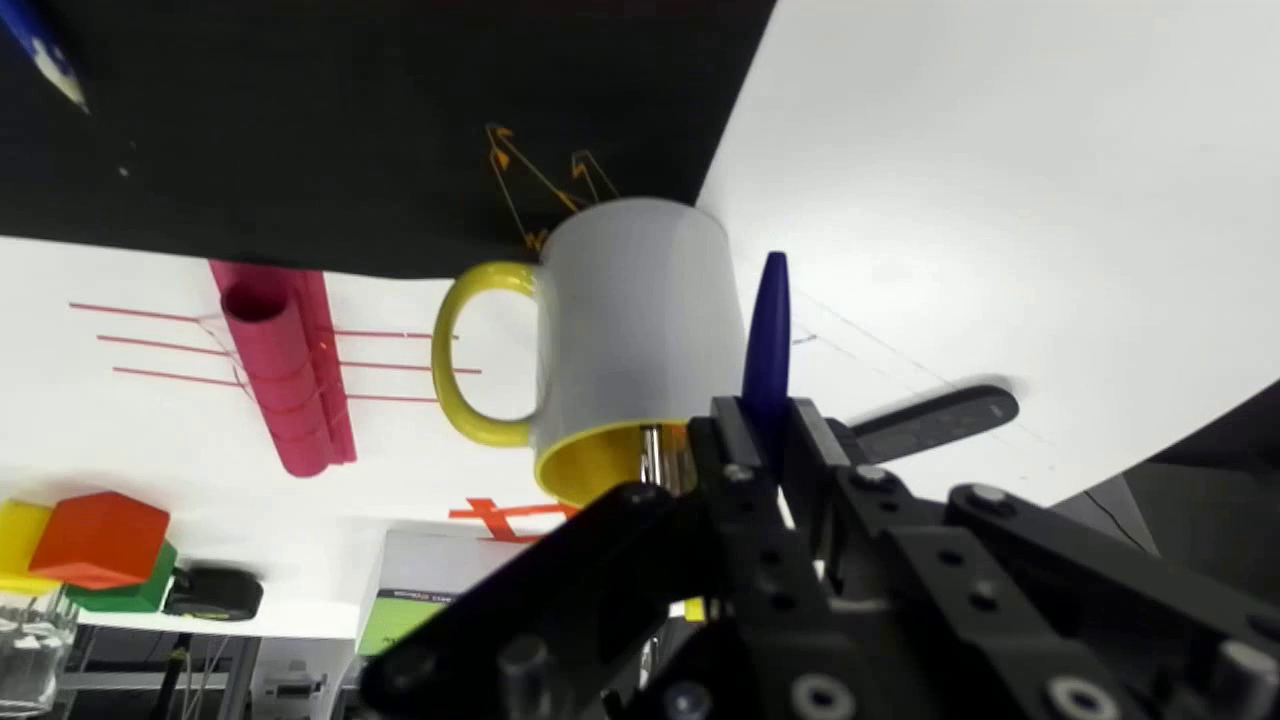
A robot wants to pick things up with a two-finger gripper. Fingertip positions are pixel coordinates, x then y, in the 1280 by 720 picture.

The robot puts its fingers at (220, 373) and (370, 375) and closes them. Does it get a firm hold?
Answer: Yes

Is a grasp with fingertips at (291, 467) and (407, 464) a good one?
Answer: No

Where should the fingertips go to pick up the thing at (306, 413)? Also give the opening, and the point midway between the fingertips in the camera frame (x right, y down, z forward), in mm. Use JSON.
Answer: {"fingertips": [[219, 376], [372, 374]], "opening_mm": 74, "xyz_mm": [-165, 8, 340]}

